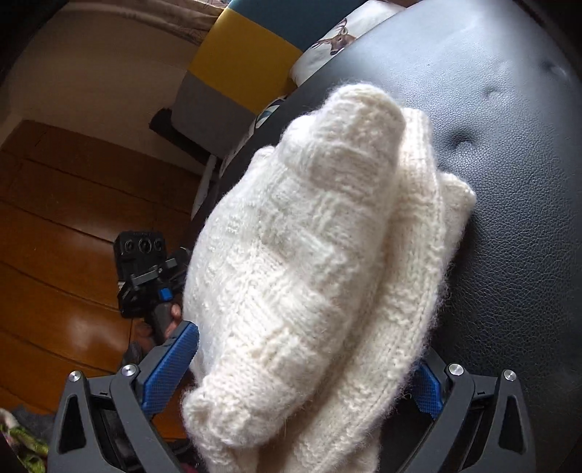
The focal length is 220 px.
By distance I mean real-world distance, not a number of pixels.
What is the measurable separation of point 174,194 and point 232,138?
0.64 metres

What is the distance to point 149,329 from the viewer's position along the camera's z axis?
0.27m

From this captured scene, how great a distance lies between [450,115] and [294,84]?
2.638 ft

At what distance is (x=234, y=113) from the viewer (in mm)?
876

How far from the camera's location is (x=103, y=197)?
1.04m

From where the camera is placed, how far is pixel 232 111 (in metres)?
0.87

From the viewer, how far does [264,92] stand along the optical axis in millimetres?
763

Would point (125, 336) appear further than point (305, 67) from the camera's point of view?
Yes

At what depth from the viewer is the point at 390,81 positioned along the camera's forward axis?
20.5 cm

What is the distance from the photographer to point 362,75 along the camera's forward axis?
25.3 cm

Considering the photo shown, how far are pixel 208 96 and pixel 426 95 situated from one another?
1.01 m

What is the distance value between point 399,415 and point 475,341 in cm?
7.5

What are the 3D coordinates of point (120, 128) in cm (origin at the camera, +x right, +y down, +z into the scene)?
(-118.4, -86.9, 103.1)

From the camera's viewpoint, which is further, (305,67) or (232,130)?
(232,130)

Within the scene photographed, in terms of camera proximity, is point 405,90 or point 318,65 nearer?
point 405,90

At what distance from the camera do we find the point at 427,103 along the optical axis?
160 mm

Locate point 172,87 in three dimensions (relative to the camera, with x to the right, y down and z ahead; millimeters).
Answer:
(-668, -935, 868)
